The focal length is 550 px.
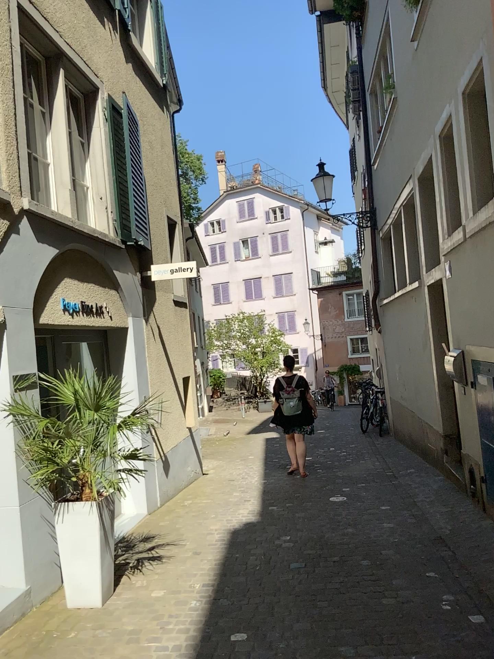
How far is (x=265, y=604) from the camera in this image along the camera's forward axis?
3414mm

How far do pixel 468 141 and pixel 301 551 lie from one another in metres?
3.48

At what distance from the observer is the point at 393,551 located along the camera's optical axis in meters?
4.20

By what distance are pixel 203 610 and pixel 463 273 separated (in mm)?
3309

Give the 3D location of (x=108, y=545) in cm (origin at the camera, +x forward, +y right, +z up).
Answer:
(377, -96, -150)

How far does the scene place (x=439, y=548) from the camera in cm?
417

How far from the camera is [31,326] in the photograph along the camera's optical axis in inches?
156

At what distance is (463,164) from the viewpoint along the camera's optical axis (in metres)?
4.44

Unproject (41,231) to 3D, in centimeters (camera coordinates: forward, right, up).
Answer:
(428, -161, 75)

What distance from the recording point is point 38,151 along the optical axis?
438 cm

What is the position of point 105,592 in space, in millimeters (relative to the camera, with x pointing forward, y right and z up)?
(3676, -956, -1774)

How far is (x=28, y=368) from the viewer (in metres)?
3.93

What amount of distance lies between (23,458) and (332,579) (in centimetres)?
228

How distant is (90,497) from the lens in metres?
3.75

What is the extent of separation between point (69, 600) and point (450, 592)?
2493mm

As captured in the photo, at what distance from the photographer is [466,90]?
14.1 feet
